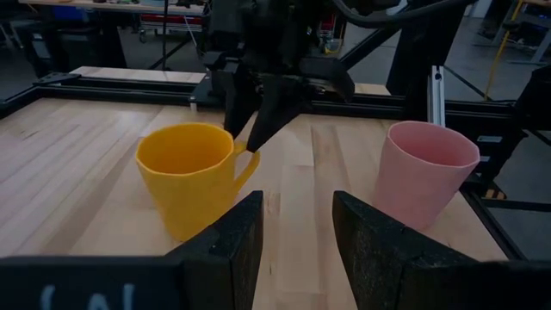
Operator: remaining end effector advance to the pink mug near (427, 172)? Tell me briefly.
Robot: Close to 14.7 cm.
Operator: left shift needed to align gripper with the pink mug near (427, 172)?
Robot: No
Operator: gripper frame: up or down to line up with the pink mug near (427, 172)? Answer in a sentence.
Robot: Go down.
